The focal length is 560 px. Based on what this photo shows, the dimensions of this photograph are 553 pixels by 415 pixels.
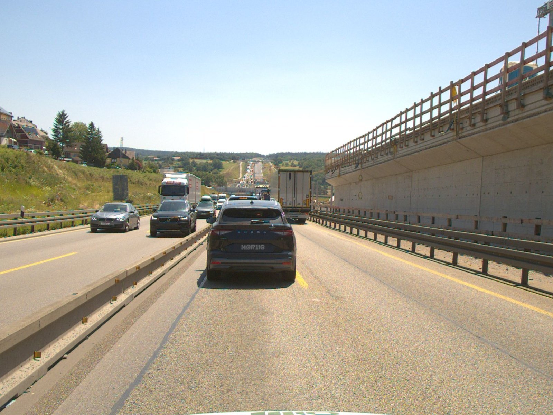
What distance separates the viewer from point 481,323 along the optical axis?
749 centimetres

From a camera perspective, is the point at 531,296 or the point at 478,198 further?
the point at 478,198

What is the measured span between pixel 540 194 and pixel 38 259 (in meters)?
15.7

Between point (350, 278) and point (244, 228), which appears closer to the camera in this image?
point (244, 228)

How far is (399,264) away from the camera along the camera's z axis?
1500cm

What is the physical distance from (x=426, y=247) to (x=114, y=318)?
1546 centimetres

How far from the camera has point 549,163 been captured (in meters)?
18.1

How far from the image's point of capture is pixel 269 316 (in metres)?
7.70

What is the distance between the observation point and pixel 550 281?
12.3 m

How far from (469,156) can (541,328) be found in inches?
715

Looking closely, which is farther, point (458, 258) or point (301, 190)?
point (301, 190)

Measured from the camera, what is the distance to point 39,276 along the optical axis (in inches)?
455

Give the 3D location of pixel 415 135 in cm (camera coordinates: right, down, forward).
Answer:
(713, -353, 2880)

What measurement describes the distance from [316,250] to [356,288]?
870 centimetres

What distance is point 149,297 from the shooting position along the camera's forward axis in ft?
30.2

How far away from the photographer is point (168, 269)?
41.2ft

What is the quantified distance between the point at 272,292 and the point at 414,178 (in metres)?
24.2

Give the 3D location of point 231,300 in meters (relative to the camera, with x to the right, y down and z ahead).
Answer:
(-0.72, 1.42, 8.98)

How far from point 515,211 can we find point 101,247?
14875 millimetres

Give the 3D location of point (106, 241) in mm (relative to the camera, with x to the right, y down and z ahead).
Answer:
(-6841, 1309, 22405)

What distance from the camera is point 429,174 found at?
30073 mm

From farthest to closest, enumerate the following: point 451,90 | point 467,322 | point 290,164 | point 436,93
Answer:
point 290,164
point 436,93
point 451,90
point 467,322

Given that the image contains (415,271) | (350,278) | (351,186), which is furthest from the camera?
(351,186)
